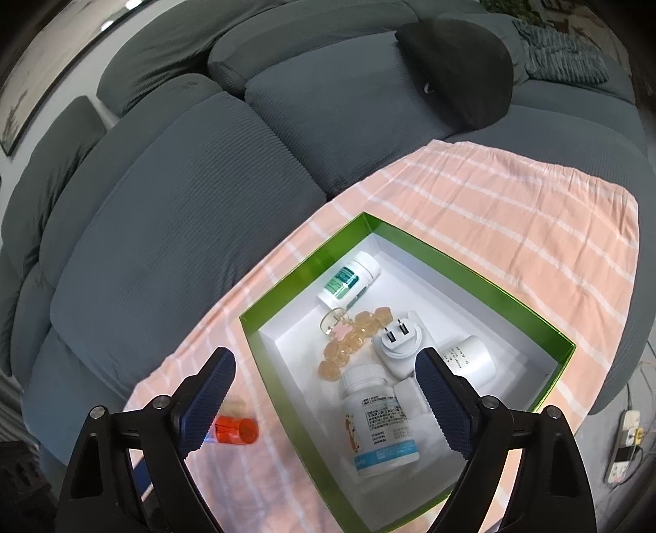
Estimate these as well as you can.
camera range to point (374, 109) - 421 mm
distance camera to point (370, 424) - 165 mm
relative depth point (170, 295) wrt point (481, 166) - 58 mm
